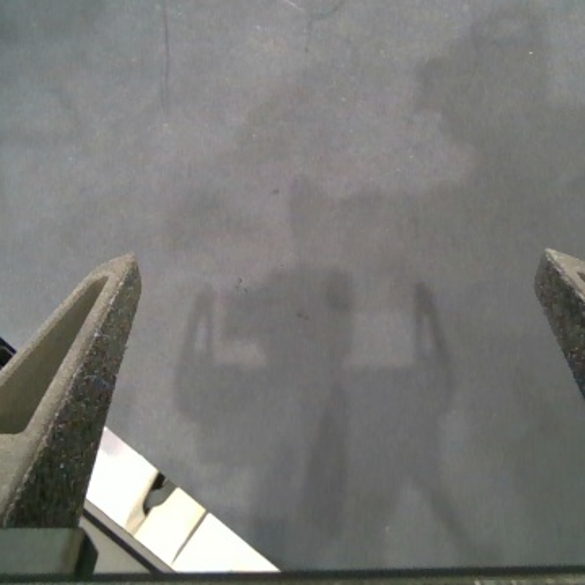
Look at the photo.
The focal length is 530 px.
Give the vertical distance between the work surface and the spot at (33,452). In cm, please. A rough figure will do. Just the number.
18

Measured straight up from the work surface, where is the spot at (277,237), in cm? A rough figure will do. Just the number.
0

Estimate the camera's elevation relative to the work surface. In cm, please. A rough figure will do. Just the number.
25

